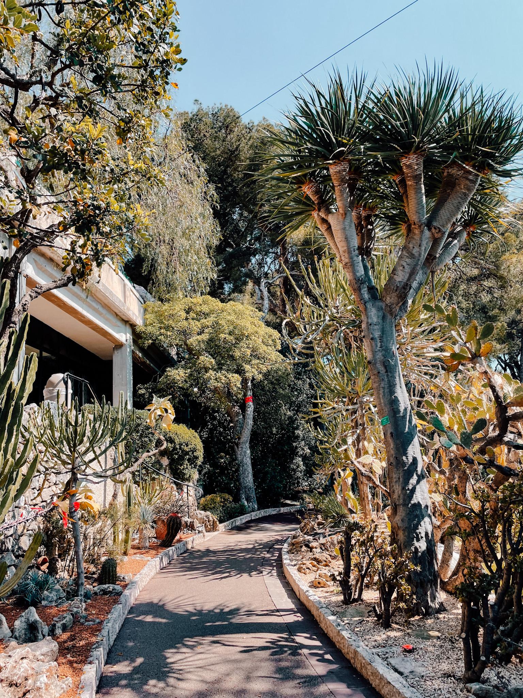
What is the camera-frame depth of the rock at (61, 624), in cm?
509.8
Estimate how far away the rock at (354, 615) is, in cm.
565.6
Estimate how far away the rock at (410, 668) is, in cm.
403.9
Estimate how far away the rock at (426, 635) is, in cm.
477.0
